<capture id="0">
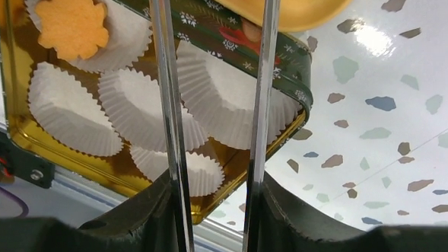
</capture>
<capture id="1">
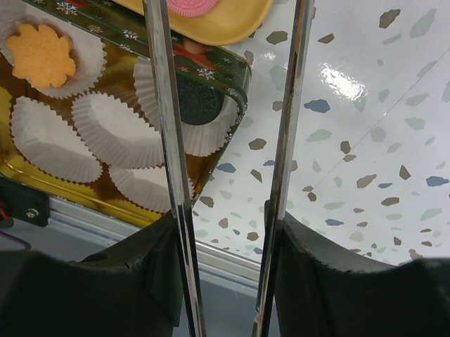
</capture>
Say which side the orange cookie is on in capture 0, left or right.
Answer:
Left
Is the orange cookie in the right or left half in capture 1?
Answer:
Left
